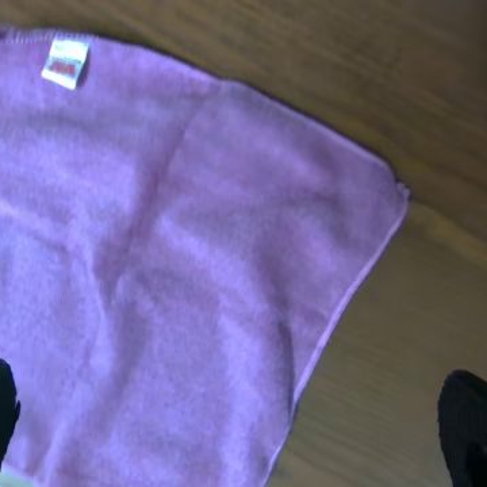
If you swept your gaze across the photo from one side edge to the other, which edge, left or right, should you start from to reach the tag at x=68, y=54 as late as possible?
A. right
B. left
A
Suppose a robot must pull the tag at x=68, y=54, not push it, so it ends up further off-centre in the image. Which side of the tag at x=68, y=54 should the gripper hold, left or right?
A. right
B. left
B
For the slowest grab of the purple cloth at x=152, y=223, should the gripper parked at the left or right edge of the picture be used?
A. left
B. right
B
